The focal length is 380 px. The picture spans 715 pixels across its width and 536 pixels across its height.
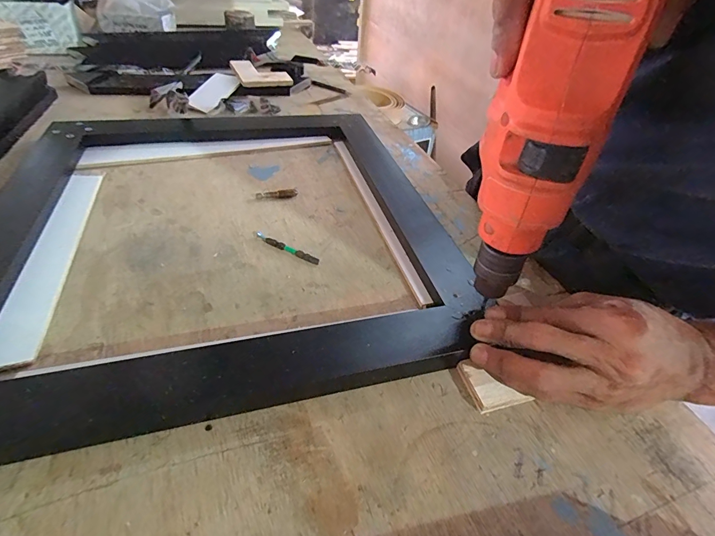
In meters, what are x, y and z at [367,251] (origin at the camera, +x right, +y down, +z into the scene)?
(0.010, -0.017, 0.387)

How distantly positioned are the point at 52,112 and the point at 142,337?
1.591 feet

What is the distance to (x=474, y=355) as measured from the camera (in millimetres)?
275

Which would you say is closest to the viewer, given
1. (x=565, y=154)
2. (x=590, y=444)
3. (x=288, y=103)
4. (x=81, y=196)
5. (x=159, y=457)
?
(x=565, y=154)

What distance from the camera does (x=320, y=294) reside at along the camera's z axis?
338 millimetres

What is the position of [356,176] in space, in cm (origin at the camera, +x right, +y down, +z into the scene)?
(0.0, -11.8, 49.5)

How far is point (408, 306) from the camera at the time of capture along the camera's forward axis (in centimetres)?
33.4

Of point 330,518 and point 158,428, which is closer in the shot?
point 330,518

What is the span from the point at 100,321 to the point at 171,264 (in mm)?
76

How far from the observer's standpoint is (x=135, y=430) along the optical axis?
23.8 centimetres

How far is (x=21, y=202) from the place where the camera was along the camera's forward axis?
38.9cm

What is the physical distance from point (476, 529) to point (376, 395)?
0.095 meters

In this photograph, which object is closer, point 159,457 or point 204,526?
point 204,526

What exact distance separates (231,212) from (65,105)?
395mm

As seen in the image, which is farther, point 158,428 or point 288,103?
point 288,103

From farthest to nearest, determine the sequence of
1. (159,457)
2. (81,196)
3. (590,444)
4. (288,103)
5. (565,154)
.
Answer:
(288,103) > (81,196) > (590,444) > (159,457) > (565,154)

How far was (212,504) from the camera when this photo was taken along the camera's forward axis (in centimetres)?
21.4

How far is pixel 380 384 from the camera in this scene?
0.275m

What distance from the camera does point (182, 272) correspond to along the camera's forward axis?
347 mm

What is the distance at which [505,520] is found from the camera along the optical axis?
217 mm

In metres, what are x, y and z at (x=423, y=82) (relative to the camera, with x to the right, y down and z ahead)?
(0.260, -0.726, 1.493)

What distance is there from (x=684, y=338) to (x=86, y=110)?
0.773m

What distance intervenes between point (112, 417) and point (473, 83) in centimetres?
152.4
